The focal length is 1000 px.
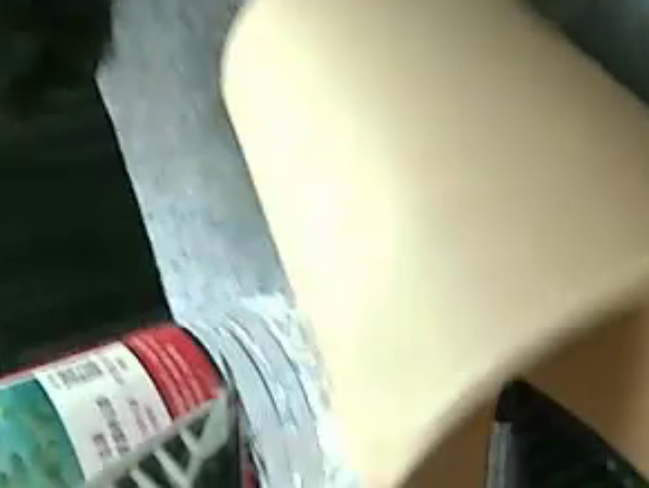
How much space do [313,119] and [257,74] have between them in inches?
0.82

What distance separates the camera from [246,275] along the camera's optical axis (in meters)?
0.34

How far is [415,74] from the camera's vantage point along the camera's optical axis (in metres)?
0.15

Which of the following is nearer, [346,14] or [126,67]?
[346,14]

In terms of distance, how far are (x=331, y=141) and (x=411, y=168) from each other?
0.68 inches

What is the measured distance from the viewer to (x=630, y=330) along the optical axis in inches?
6.53

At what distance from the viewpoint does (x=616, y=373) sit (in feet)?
0.55

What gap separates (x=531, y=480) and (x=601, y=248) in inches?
1.25

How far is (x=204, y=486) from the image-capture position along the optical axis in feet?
0.36

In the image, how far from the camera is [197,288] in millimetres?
392

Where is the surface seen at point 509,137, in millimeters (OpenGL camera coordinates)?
(25, 14, -136)

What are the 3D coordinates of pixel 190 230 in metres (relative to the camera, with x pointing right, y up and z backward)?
(-0.051, 0.005, -0.383)

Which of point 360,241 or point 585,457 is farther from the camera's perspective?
point 360,241

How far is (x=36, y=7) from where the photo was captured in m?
0.33

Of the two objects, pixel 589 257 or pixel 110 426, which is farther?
pixel 110 426

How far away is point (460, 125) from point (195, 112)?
22.6 cm

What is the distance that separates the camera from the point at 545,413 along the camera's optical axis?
12.0 cm

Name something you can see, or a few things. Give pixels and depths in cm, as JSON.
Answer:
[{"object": "tipped paper cup", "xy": [487, 190], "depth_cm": 13.2}]
